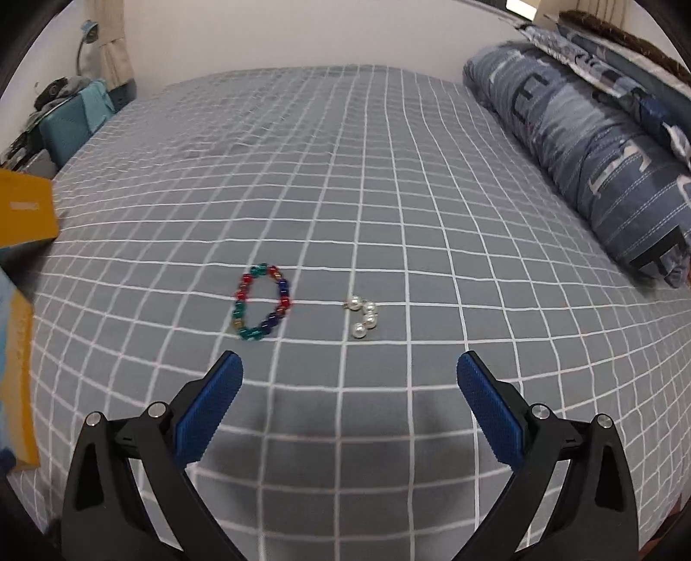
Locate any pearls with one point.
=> [371, 320]
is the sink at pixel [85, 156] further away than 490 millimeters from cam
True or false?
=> No sink in view, so I can't say.
